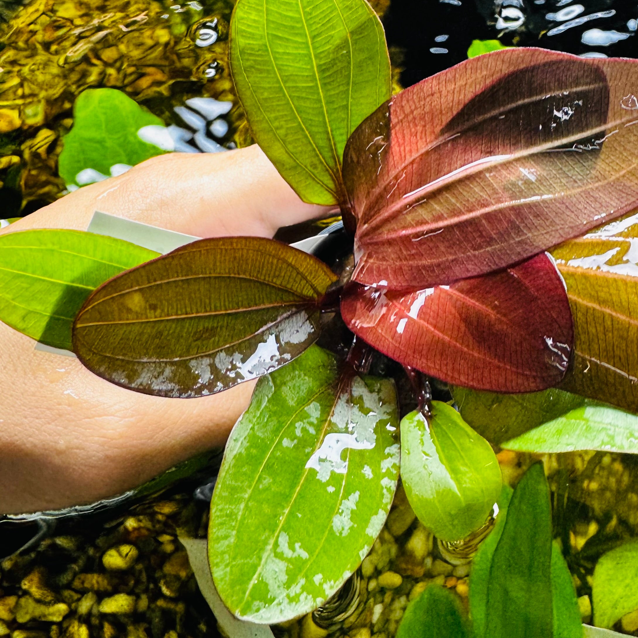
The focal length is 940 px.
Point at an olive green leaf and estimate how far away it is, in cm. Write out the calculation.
Position in the image: (300, 488)
Endpoints: (253, 620), (335, 359)
Span in pixels = √((335 - 253)² + (620 - 359)²) = 274 px
Physical span ≈ 6.3 cm
Distance from the camera = focal length × physical span / span in pixels = 940 × 6.3 / 274 = 21.6 cm
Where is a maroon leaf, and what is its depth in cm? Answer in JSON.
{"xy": [508, 160], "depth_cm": 20.6}
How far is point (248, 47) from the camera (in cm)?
20.7
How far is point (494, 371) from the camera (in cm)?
19.6
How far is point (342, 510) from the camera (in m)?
0.215
